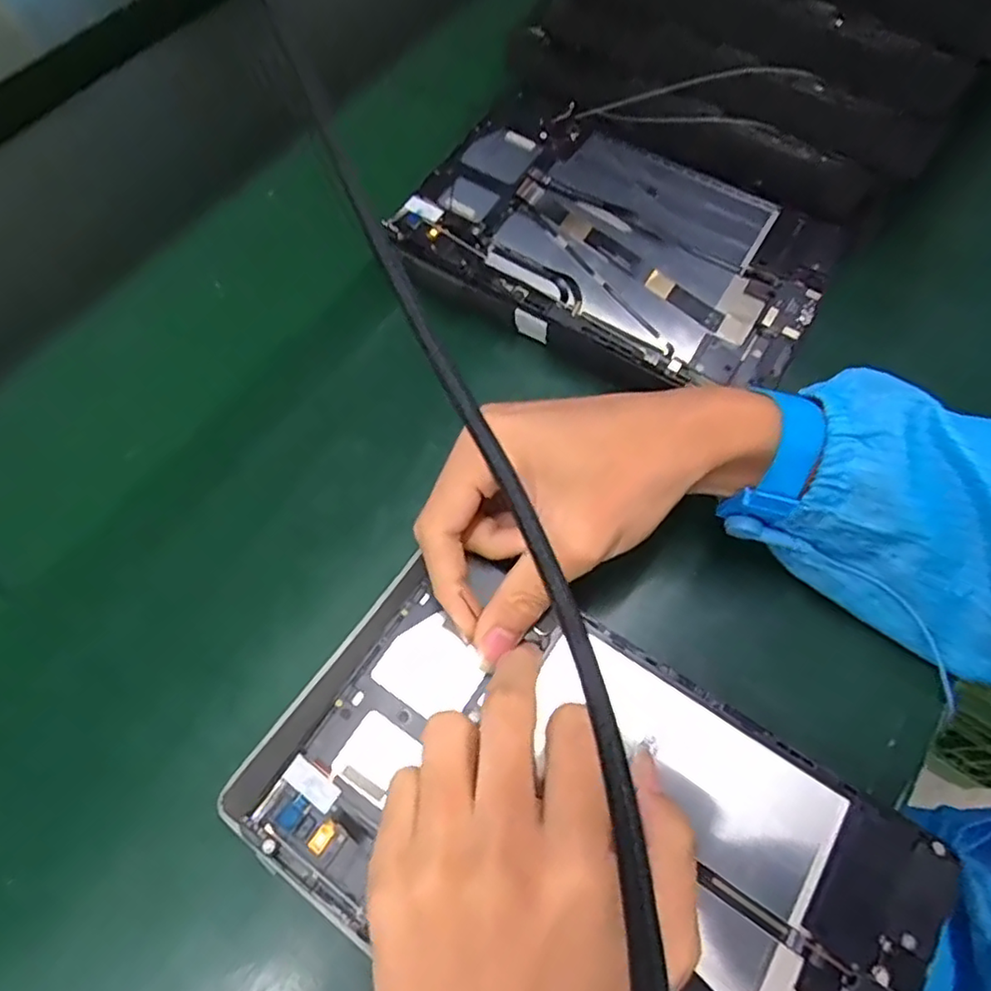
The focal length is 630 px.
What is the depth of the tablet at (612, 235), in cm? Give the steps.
Endpoints: (422, 182), (803, 337)
True span ≈ 24.7 cm
Span in the image = √((803 - 422)² + (337 - 182)²) = 411 px
Depth = focal length · true span / span in the image = 630 · 24.7 / 411 = 37.9 cm
